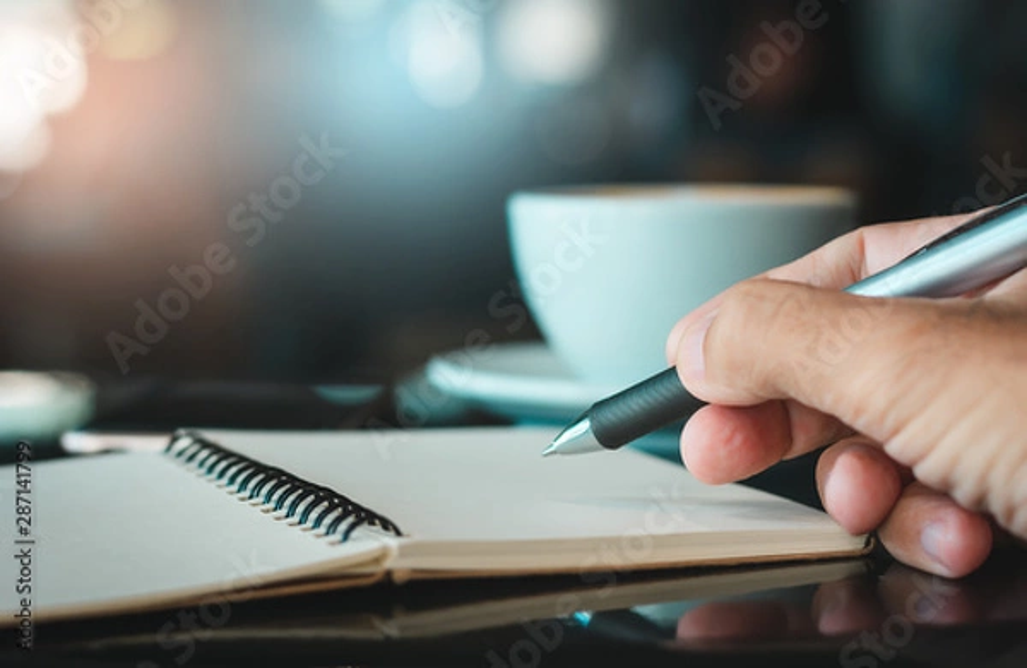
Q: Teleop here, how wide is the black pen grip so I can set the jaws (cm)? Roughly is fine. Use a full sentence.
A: The breadth of the black pen grip is about 1 cm.
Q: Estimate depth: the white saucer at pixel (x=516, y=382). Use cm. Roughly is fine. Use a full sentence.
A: The white saucer at pixel (x=516, y=382) is at a depth of 54 cm.
